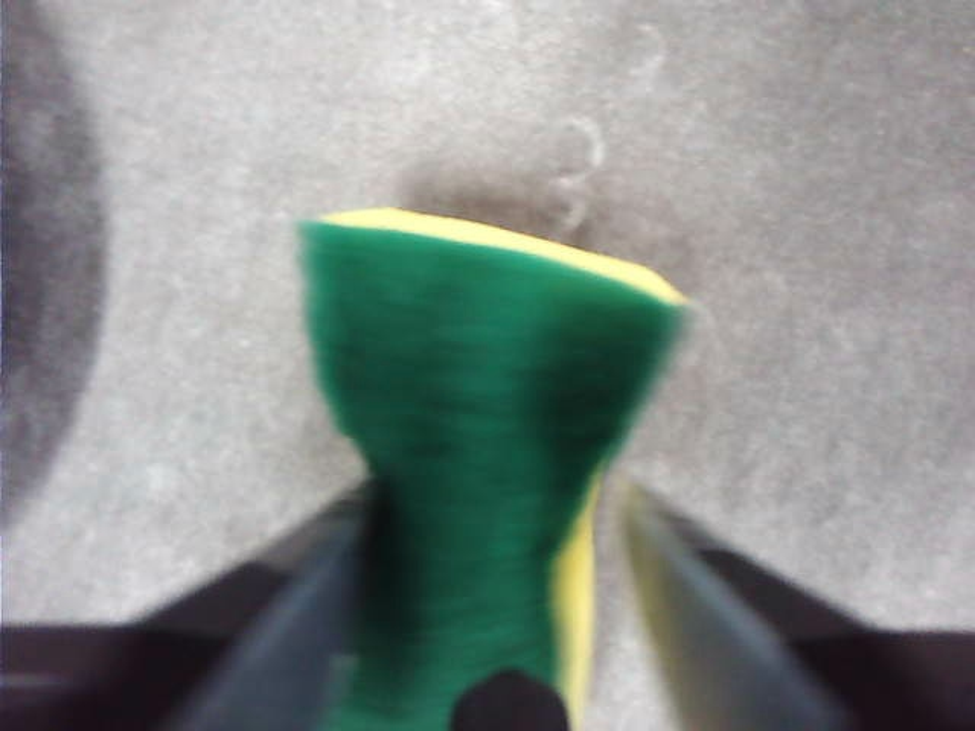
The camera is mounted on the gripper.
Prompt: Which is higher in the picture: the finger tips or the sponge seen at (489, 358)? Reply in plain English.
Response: The sponge seen at (489, 358) is higher in the picture.

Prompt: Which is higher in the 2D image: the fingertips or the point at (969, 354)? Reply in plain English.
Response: In the 2D image, the point at (969, 354) appears higher than the fingertips.

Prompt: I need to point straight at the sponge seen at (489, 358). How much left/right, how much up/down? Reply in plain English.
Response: You'd go 0.2 cm to the left and 3.2 cm up.

